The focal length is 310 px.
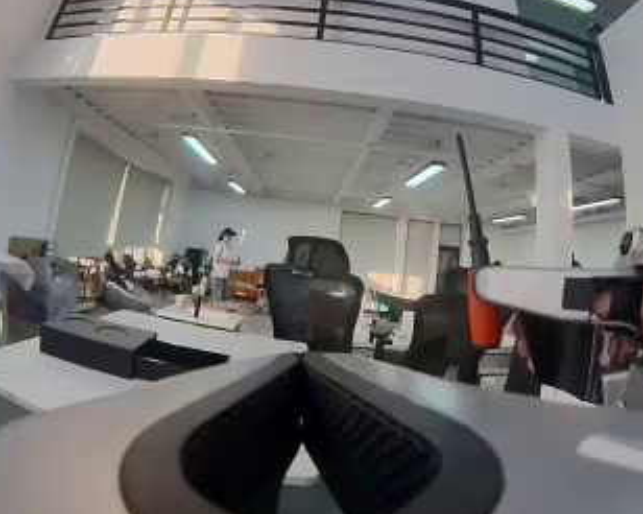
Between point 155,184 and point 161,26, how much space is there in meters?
3.432

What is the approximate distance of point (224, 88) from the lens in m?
2.422

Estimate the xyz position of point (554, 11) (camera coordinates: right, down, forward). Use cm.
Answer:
(395.1, -382.2, 354.7)

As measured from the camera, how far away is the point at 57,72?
7.081ft

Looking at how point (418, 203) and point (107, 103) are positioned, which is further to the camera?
point (418, 203)

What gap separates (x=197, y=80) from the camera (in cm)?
228.6

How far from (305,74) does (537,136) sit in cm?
232.7

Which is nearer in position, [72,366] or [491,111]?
[72,366]

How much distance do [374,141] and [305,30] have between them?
60.79 inches

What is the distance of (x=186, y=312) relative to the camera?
8.119 feet

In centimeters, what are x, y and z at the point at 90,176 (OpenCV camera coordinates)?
(-364.5, -116.1, 413.2)

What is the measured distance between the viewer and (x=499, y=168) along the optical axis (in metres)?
4.051

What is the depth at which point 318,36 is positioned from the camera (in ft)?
8.087

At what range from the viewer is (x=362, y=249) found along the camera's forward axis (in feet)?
18.186

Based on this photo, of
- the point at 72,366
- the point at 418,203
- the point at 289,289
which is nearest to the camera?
the point at 72,366

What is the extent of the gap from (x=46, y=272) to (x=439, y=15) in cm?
524.4

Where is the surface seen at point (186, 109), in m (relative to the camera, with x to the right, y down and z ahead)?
(-1.711, -1.831, 3.474)

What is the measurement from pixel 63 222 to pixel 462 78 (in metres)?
5.344

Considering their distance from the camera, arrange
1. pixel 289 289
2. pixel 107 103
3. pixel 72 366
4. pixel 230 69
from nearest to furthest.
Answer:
pixel 72 366
pixel 289 289
pixel 230 69
pixel 107 103

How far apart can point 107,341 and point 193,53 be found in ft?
8.493

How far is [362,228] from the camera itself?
5.529 m

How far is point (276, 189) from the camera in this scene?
557.7 centimetres

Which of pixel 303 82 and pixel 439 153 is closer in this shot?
pixel 303 82
